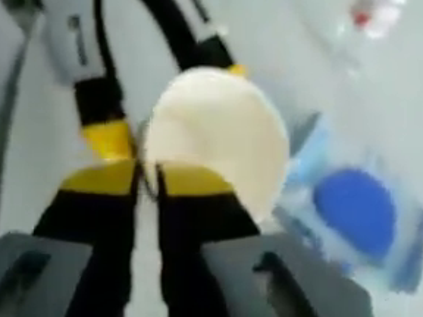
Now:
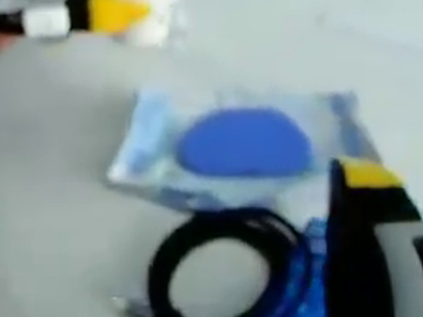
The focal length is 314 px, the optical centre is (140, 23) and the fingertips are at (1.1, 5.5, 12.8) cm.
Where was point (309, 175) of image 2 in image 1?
[377, 265]
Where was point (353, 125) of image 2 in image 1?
[421, 247]
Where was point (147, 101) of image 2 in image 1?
[319, 128]
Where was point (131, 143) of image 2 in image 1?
[294, 162]
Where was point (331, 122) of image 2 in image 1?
[411, 233]
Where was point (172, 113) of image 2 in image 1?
[327, 151]
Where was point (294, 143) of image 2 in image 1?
[386, 234]
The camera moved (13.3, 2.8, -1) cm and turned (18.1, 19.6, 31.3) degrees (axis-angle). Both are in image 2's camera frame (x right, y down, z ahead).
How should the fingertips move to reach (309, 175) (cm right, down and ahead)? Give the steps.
Match in image 1: (377, 265)
Lens distortion: too large to triangulate
Depth by eye ≈ 19.0 cm
Right of the camera ≈ 12.6 cm
Down from the camera ≈ 11.4 cm
Offset = (right, down, depth) − fingertips = (12.6, 11.4, 19.0) − (1.1, 5.5, 12.8) = (11.5, 5.9, 6.2) cm
Between the fingers? no
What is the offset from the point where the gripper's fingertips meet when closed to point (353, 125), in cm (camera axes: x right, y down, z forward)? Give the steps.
Match in image 1: (421, 247)
Lens distortion: too large to triangulate
Depth by eye ≈ 20.2 cm
Right of the camera ≈ 17.3 cm
Down from the camera ≈ 8.3 cm
Offset = (right, down, depth) − fingertips = (17.3, 8.3, 20.2) − (1.1, 5.5, 12.8) = (16.2, 2.8, 7.4) cm
Between the fingers? no
